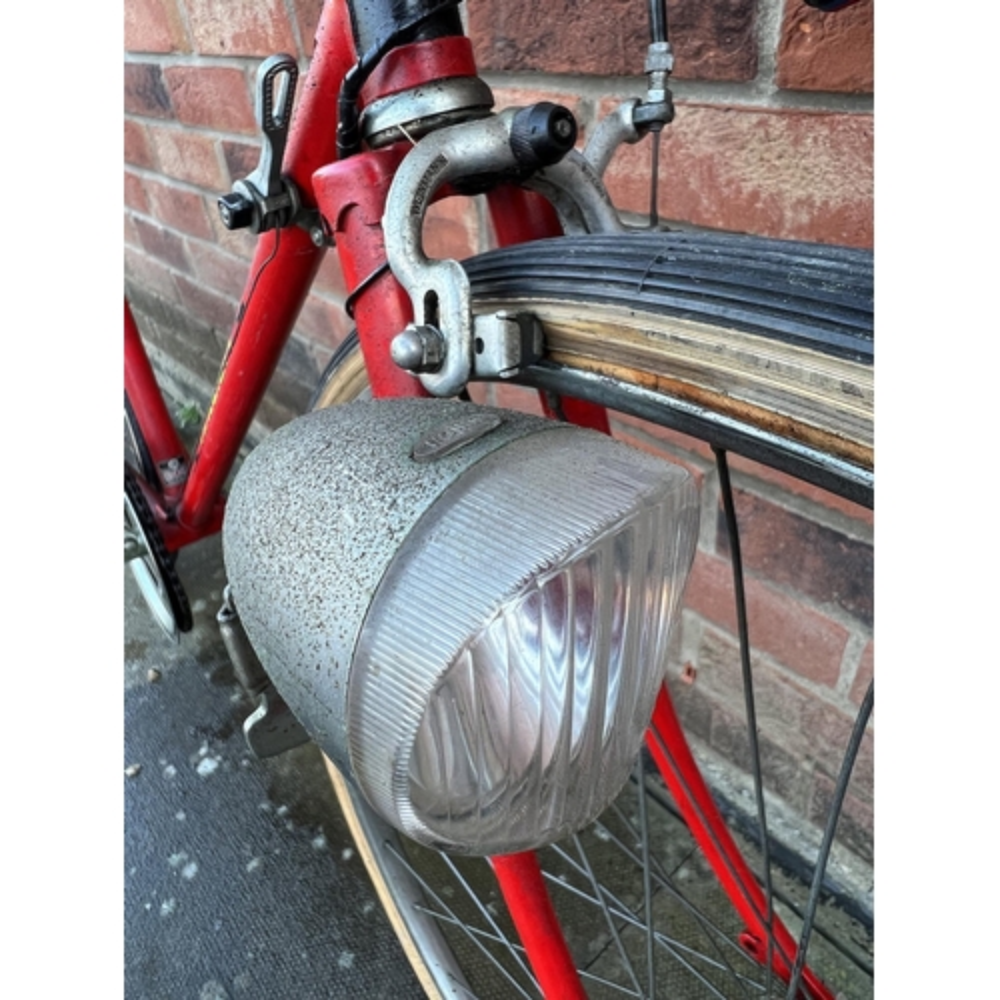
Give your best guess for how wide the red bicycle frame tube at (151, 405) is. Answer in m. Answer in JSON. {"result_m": 0.023}
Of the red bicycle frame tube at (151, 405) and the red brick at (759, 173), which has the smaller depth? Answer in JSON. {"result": "red brick"}
